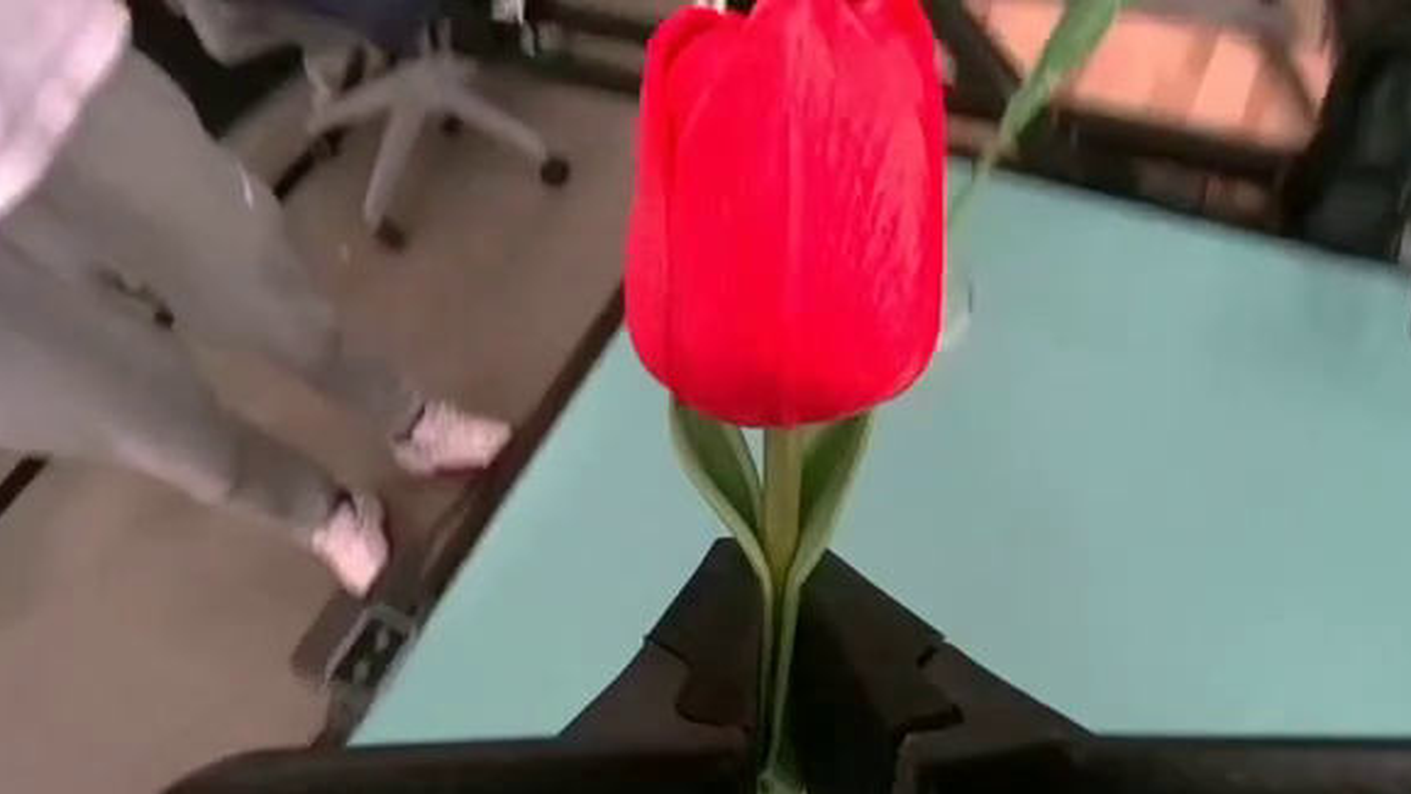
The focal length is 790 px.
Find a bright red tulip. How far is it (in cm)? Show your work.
Position in the image: (787, 196)
Endpoints: (633, 213), (941, 213)
Apparent size = 941 - 633 = 308 px
Real size ≈ 3.3 cm
Distance from the camera = focal length * real size / apparent size = 790 * 3.3 / 308 = 8.5 cm
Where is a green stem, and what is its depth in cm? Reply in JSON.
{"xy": [782, 438], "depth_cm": 9.1}
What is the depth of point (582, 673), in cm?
41.1
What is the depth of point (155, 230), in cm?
77.8
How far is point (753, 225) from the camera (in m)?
0.080
